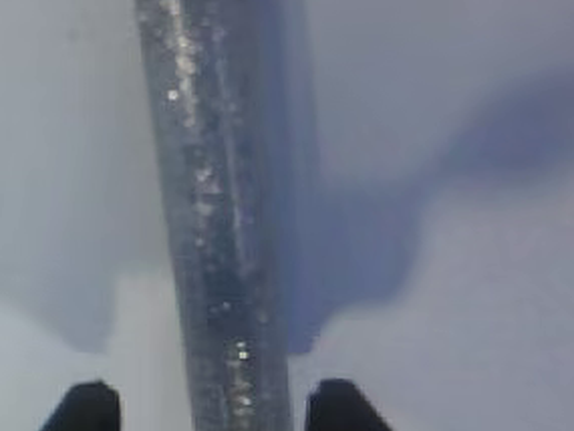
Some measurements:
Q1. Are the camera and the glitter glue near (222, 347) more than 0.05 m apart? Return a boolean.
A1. True

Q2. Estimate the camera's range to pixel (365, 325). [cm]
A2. 14.2 cm.

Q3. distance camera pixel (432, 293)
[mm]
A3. 141 mm.

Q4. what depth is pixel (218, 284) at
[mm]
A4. 129 mm.

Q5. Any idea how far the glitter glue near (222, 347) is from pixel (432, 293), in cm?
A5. 3.1 cm.

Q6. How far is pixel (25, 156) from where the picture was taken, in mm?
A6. 131 mm.

